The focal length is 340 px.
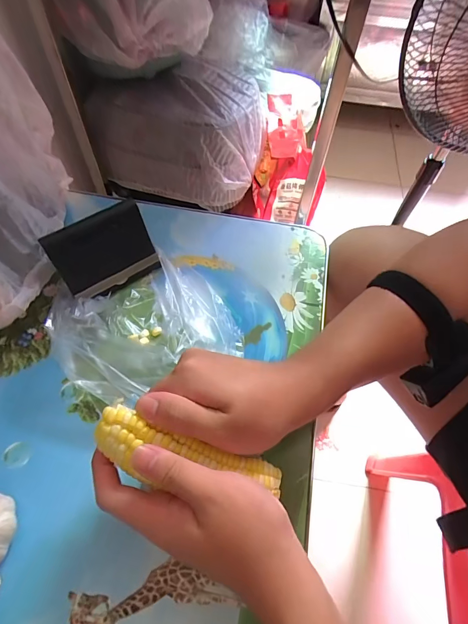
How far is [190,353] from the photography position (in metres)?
0.247

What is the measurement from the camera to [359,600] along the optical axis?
2.067 feet

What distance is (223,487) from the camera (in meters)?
0.200

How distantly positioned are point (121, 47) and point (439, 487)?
87.4 cm

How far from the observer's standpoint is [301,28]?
3.935ft

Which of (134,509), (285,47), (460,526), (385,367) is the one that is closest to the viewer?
(134,509)

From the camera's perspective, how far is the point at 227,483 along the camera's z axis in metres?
0.203

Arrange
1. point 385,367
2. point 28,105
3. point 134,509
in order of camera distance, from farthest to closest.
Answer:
1. point 28,105
2. point 385,367
3. point 134,509

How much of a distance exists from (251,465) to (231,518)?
0.049 meters

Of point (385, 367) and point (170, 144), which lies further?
point (170, 144)

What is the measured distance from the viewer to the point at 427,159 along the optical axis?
2.090ft

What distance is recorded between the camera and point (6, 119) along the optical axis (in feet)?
1.080

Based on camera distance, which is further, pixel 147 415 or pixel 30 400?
pixel 30 400

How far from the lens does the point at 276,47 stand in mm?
1127

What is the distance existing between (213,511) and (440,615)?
70.1 cm

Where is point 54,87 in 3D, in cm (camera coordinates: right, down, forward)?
(-32.4, -40.5, 62.1)

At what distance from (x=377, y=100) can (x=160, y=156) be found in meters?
1.175

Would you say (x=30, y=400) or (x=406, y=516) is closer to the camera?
(x=30, y=400)

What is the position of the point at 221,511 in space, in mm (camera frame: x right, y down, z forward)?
(-7, 111, 191)

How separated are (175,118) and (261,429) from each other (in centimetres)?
64.1

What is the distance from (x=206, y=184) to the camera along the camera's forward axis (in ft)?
2.445

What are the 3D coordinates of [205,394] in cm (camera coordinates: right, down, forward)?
(-1.8, 5.2, 21.7)

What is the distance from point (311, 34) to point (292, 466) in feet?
4.836
